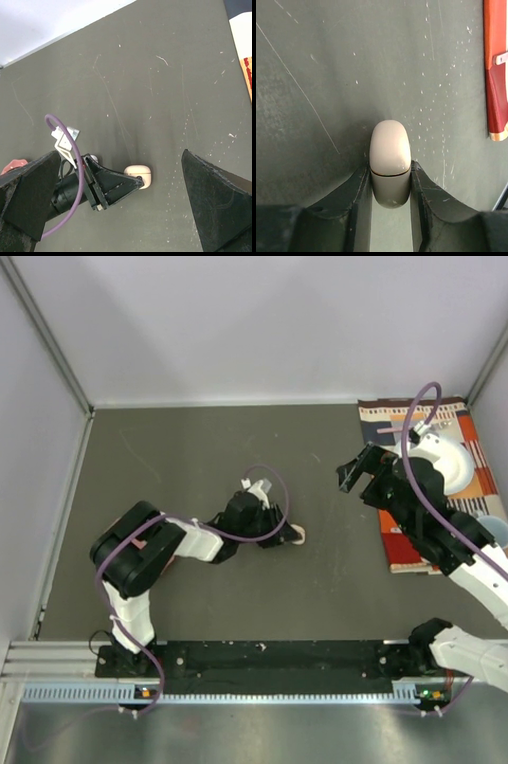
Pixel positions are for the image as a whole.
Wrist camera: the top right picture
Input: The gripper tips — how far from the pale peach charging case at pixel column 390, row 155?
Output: About 3.4 cm.
